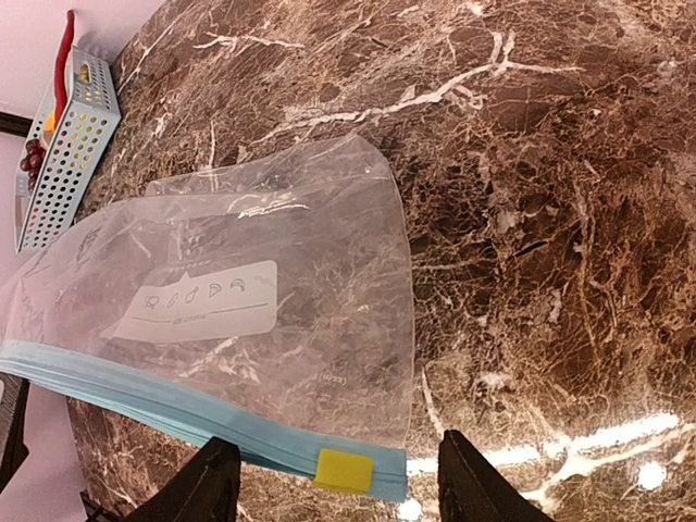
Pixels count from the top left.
- How far does the camera sit from the bag @ x=273, y=295?
- 8.9 in
- the depth at point x=628, y=313?
- 5.4 in
- I want to know how far the bag @ x=273, y=295 is from point x=628, y=313.
- 7.8 in
- does the camera sit more than 11 in from point x=611, y=471
Write 1 for yes and 0 for no.
- 0
- Calculate the distance from point x=251, y=270 to point x=344, y=421.
- 4.3 in
